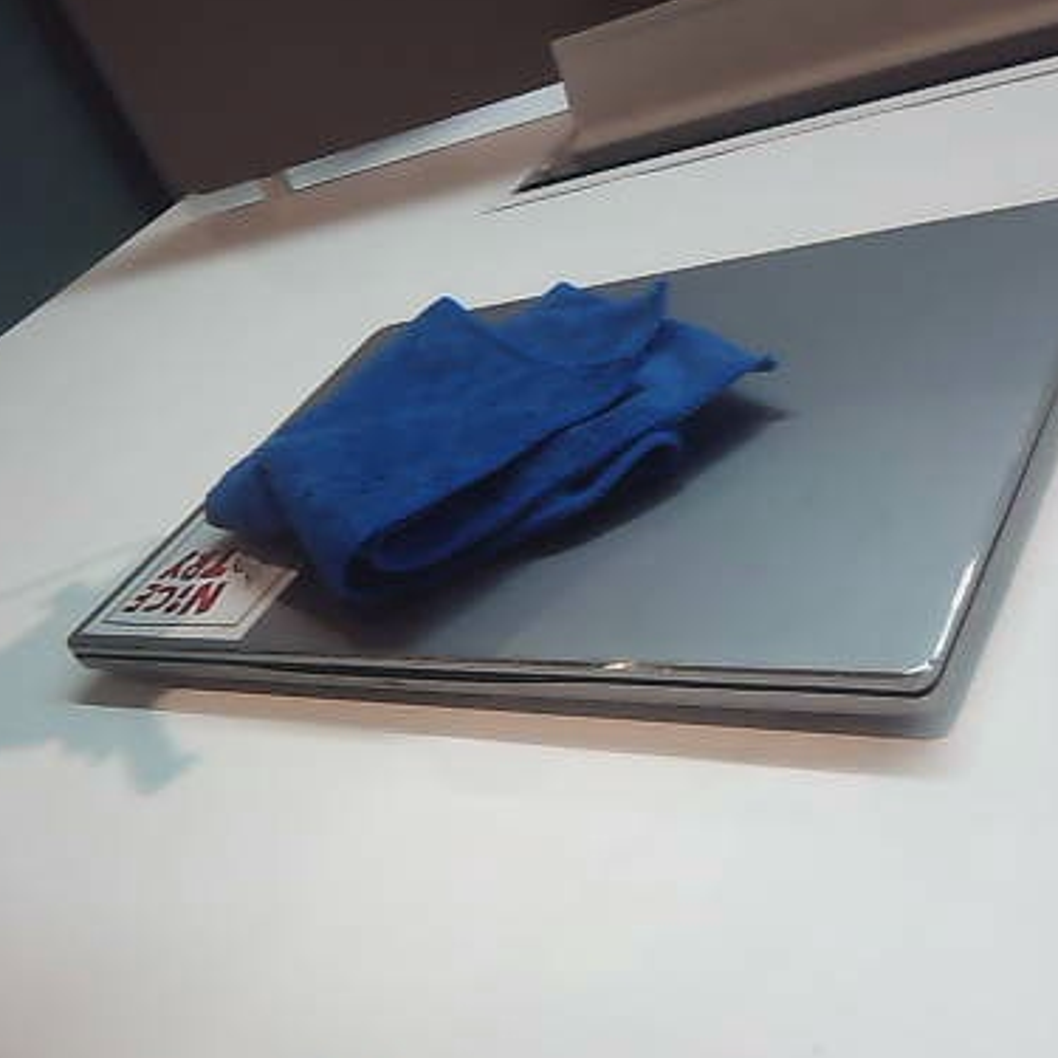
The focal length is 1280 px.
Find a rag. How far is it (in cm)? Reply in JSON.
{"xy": [481, 435], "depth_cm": 38.8}
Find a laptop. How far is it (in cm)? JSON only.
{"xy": [876, 495], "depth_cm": 33.0}
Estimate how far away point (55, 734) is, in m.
0.459
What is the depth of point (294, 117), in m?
0.967
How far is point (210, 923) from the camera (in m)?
0.335
